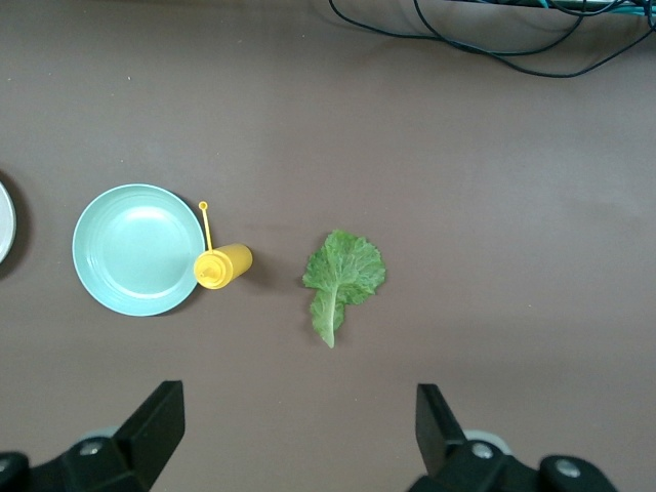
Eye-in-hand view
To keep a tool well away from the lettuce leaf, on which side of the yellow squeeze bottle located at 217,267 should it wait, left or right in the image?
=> left
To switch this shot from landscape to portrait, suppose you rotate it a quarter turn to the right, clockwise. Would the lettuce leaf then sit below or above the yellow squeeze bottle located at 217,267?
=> below
